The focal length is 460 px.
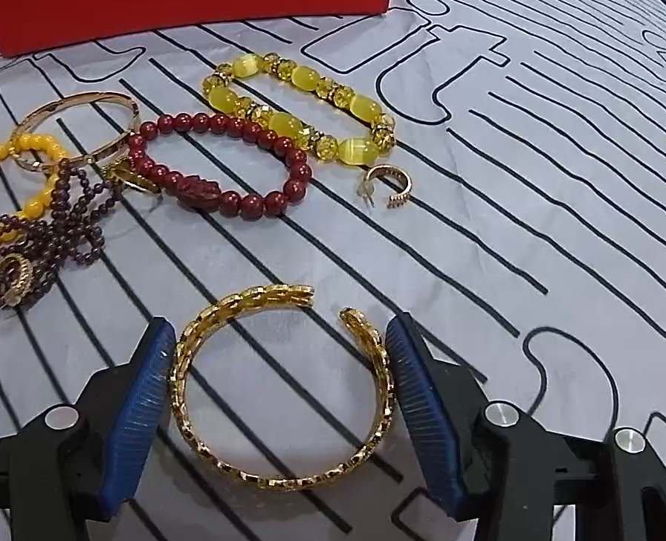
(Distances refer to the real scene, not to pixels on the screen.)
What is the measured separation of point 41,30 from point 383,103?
20.0 cm

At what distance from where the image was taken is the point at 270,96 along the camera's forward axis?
0.186 meters

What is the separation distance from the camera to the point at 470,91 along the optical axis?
19.0 centimetres

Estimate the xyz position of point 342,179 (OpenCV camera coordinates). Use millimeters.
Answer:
(4, -32, 163)

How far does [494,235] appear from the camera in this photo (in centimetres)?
15.1

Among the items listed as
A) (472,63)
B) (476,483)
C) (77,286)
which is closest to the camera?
(476,483)

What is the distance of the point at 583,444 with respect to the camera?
7.5 cm

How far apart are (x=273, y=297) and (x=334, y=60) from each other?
12.5cm

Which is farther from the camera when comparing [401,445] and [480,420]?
[401,445]

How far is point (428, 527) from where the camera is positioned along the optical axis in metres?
0.104

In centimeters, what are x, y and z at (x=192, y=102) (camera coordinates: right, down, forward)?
(-6.1, -7.2, 18.4)

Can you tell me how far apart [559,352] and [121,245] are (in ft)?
0.483

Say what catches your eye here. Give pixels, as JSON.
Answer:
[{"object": "yellow stone bracelet", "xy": [302, 108]}, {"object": "small gold ring", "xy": [387, 186]}, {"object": "gold chain cuff", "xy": [279, 398]}, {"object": "dark red bracelet", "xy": [227, 168]}]

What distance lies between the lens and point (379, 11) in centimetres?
21.9

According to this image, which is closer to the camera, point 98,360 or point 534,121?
point 98,360

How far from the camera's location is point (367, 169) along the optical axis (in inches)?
6.52

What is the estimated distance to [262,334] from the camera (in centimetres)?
13.2

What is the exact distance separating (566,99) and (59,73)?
0.260m
